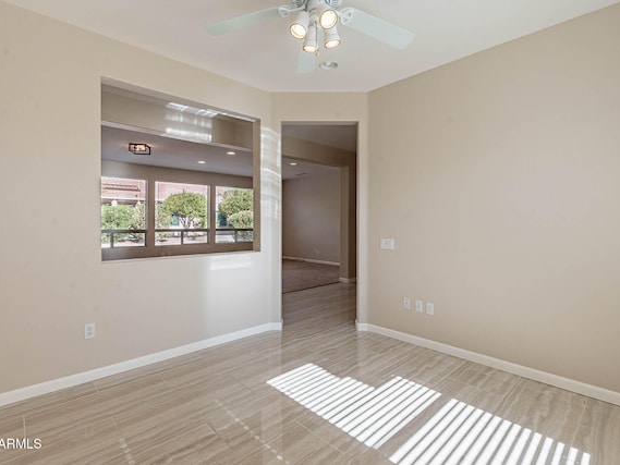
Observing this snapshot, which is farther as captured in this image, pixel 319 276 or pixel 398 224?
pixel 319 276

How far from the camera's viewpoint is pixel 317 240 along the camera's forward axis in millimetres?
9944

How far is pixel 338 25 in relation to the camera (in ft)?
8.06

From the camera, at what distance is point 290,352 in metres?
3.13

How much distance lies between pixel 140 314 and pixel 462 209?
310 cm

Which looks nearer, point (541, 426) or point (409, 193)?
point (541, 426)

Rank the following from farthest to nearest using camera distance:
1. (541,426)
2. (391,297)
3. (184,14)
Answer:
(391,297), (184,14), (541,426)

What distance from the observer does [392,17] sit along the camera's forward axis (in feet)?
7.60

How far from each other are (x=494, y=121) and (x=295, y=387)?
2779mm

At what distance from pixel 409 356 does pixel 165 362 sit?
229cm

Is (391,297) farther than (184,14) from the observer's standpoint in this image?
Yes

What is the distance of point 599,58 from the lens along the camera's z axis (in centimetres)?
223

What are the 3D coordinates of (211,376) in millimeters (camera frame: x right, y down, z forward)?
(-815, 1198, 2635)

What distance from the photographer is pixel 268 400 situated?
2271mm

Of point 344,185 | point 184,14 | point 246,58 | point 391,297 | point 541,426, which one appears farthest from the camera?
point 344,185

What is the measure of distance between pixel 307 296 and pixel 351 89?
3.39 m

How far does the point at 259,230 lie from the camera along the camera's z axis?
370 cm

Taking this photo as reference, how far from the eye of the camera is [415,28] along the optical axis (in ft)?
8.06

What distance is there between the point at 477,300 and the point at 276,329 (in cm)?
221

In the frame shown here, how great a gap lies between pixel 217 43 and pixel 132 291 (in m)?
2.27

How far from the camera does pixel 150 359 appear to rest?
9.46 ft

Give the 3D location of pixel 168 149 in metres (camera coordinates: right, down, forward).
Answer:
(-2.96, -1.73, 6.62)

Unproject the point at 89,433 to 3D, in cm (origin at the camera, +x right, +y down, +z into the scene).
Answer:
(-132, 121, 190)
